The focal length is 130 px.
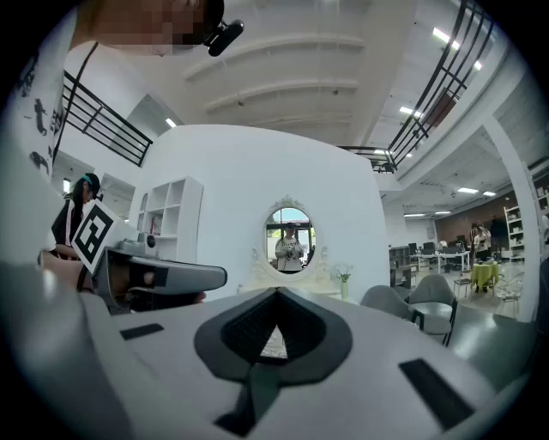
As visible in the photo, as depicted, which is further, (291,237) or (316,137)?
(316,137)

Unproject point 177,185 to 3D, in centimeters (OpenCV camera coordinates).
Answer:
(-112.7, -41.7, 123.4)

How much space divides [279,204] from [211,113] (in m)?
5.090

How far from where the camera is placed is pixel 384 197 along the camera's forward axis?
2711 mm

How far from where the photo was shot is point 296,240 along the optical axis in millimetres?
1090

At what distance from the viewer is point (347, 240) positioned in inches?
39.49

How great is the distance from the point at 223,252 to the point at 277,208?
65.7cm

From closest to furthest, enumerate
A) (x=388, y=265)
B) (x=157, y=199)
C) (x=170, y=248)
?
(x=388, y=265) < (x=170, y=248) < (x=157, y=199)

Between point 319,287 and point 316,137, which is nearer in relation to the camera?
point 319,287

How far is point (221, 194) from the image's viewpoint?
131.1 cm

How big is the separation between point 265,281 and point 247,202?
0.740 metres

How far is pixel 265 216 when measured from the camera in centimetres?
111.8

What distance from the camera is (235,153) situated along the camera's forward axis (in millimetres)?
1408

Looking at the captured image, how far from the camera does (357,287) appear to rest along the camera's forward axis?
35.77 inches

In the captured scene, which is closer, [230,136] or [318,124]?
[230,136]

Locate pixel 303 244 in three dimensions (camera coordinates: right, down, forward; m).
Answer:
(0.226, 0.190, 1.070)

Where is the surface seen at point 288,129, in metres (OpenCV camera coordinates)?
(0.476, -3.612, 4.426)

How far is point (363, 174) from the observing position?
3.647 ft

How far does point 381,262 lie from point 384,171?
9.943ft

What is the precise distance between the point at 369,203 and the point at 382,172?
2698mm

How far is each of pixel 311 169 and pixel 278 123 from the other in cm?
441.1

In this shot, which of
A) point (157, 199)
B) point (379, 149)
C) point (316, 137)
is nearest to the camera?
point (157, 199)

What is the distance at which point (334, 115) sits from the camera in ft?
12.118
